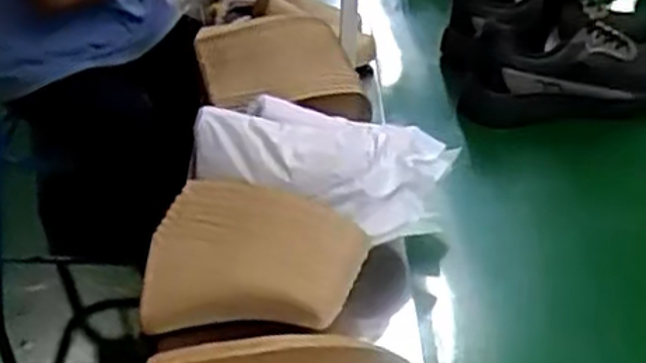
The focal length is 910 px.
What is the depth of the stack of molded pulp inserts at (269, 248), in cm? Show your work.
Edges: (147, 255), (367, 254)
Physical size ≈ 19.9 cm
Size in pixels = √((367 - 147)² + (255 - 254)²) = 220 px
Distance = focal length × physical size / size in pixels = 910 × 19.9 / 220 = 82.3 cm
